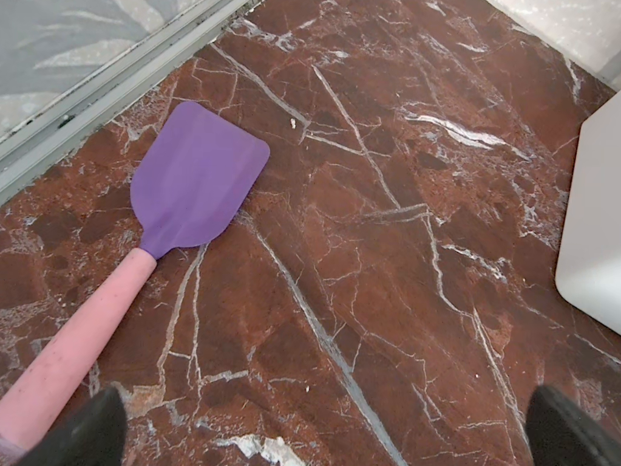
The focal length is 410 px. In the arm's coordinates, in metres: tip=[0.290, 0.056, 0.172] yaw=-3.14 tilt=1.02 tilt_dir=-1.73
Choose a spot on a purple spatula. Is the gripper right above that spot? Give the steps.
Purple spatula: at (188, 183)
Going straight down, the gripper lands at: (245, 429)
Offset right in the image ≈ -0.052 m
Offset up in the image ≈ 0.131 m
Image right, in the arm's axes = (cos(yaw), sin(yaw)) = (cos(-3.14), sin(-3.14)) = (-1.000, -0.002)
Image up, in the arm's axes = (-sin(yaw), cos(yaw)) = (0.002, -1.000)
Move = offset right × image right + offset up × image up = -0.052 × (-1.000, -0.002) + 0.131 × (0.002, -1.000) = (0.052, -0.131) m
Goal = tip + move = (0.290, 0.056) + (0.052, -0.131) = (0.342, -0.075) m
Length of the move = √(0.052² + (-0.131)²) = 0.141 m
Lined up (within 0.02 m)? 0.141 ≥ 0.02, so no
